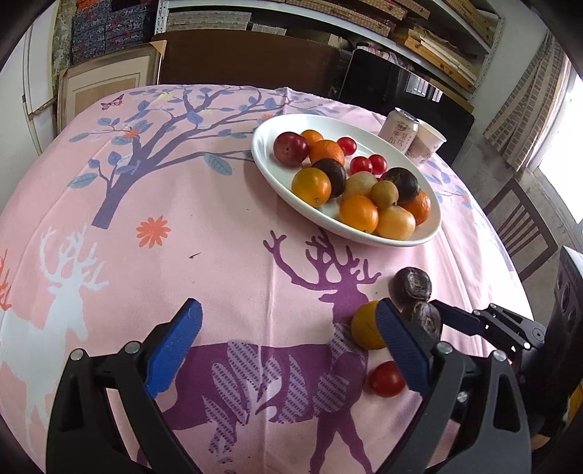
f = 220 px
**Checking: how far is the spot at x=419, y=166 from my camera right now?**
38.7 centimetres

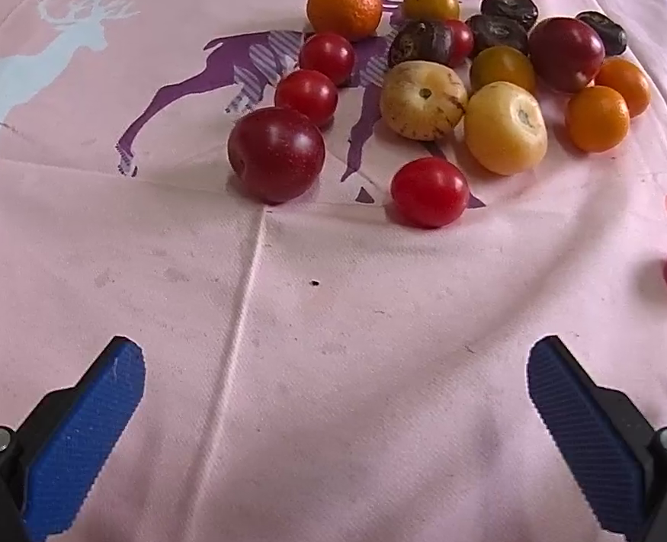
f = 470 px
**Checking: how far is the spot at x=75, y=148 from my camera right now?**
20.7 centimetres

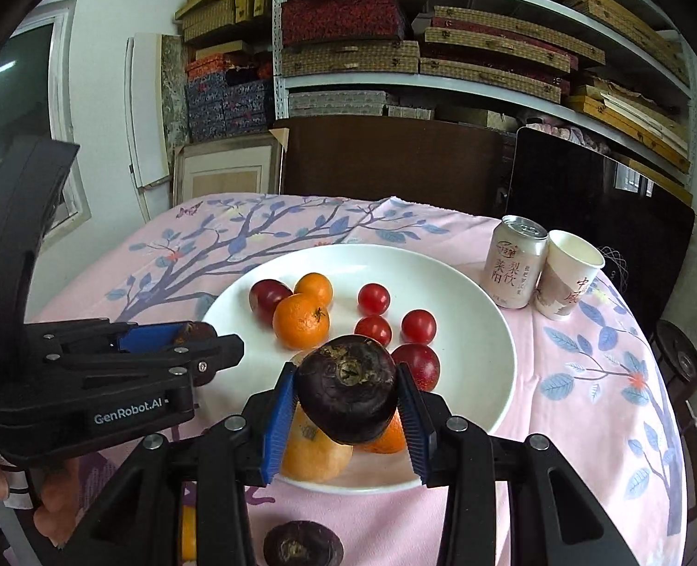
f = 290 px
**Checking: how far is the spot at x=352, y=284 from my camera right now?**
29.9 centimetres

